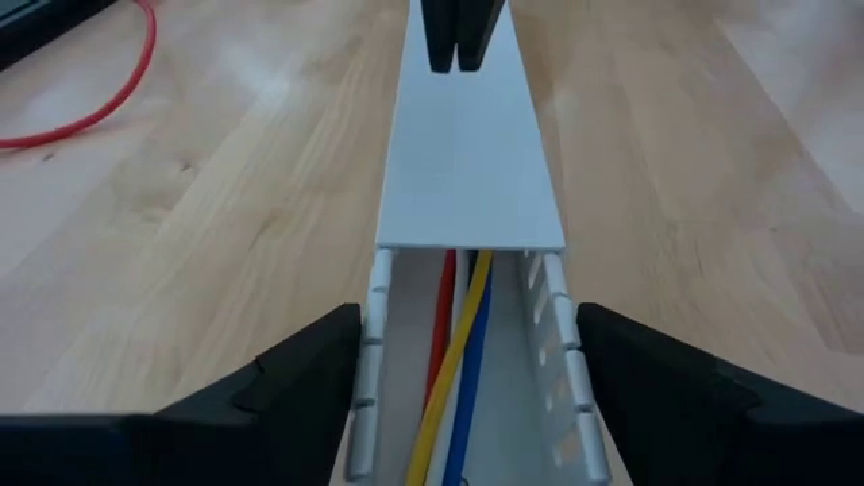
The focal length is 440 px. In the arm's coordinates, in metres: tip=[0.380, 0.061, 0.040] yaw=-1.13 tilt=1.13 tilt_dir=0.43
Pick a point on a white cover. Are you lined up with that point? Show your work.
White cover: pixel (466, 150)
Going straight down, the gripper lands at: (465, 394)
Error right in the image ≈ 0.000 m
Error up in the image ≈ 0.060 m
Image right, in the arm's axes = (cos(yaw), sin(yaw)) = (cos(-1.13), sin(-1.13)) = (0.427, -0.904)
Image up, in the arm's axes = (-sin(yaw), cos(yaw)) = (0.904, 0.427)
Move = error right × image right + error up × image up = 0.000 × (0.427, -0.904) + 0.060 × (0.904, 0.427) = (0.054, 0.026) m
New position = tip + move = (0.380, 0.061) + (0.054, 0.026) = (0.434, 0.087) m
Length of the move = √(0.054² + 0.026²) = 0.060 m
Lined up (within 0.02 m)? 0.060 ≥ 0.02, so no
